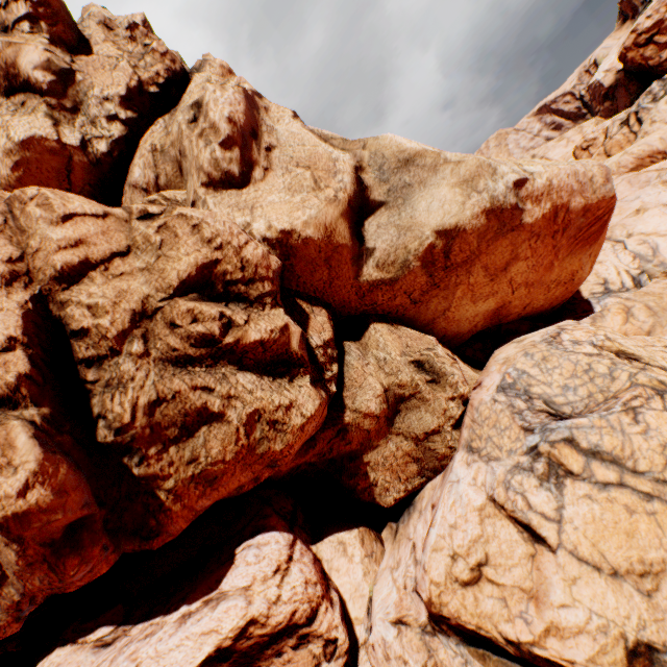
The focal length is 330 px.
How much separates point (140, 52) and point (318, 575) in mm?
19339

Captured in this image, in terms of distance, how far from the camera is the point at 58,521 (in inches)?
216

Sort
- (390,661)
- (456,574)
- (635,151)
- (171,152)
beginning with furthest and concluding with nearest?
(635,151) > (171,152) > (390,661) > (456,574)

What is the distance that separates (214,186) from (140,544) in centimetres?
887

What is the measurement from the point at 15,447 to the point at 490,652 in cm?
927

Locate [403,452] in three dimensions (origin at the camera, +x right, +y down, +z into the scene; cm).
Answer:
(212, 359, 1003)

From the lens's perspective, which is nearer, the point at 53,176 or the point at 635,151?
the point at 53,176

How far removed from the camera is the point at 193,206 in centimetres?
873

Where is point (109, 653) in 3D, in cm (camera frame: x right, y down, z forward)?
(-512, 734, 764)

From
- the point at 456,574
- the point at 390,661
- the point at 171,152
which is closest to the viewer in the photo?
the point at 456,574

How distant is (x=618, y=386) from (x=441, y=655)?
6.77 metres

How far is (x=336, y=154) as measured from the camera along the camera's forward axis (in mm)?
8625

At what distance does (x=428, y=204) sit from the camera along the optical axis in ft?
26.9

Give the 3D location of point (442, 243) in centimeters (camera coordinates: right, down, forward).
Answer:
(271, -224, 829)

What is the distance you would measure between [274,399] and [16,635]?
10428mm

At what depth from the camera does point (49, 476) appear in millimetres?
5332

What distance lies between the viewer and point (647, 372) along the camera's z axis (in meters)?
7.16

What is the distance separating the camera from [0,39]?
988cm

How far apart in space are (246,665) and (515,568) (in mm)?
6853

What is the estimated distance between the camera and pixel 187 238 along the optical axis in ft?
22.5

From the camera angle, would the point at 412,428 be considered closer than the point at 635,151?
Yes

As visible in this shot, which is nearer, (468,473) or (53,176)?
(468,473)

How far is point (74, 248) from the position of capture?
254 inches
